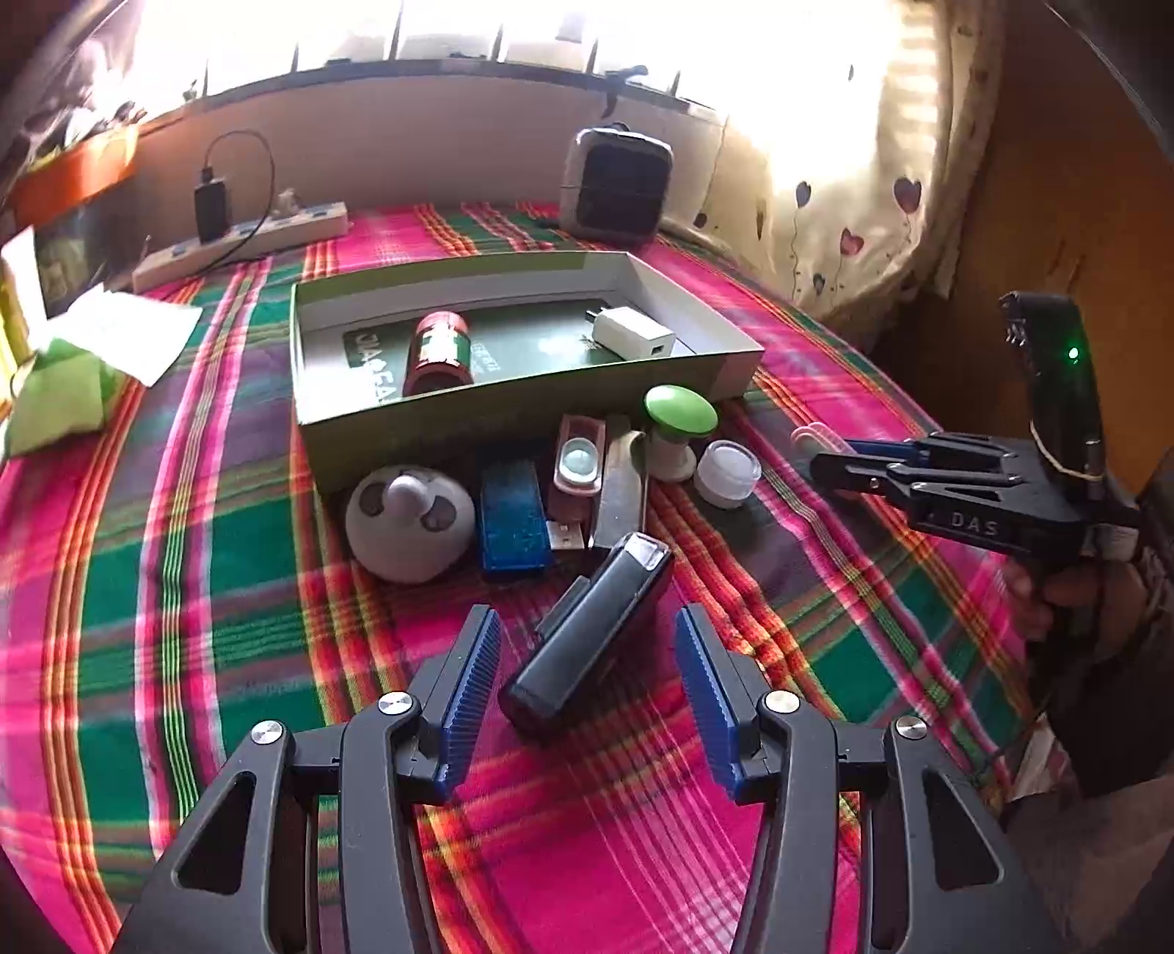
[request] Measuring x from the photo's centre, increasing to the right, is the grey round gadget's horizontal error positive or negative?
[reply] Negative.
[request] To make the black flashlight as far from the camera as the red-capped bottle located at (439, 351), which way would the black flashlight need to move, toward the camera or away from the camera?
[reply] Away from the camera.
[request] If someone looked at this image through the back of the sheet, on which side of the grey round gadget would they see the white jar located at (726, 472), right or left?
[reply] Left.
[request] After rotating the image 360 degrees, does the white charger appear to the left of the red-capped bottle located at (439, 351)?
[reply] No.
